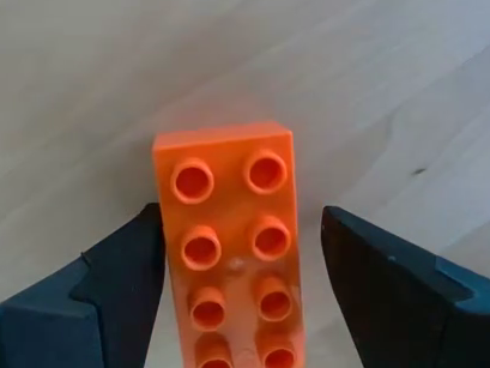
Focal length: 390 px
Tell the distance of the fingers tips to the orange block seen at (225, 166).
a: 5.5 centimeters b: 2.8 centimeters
b
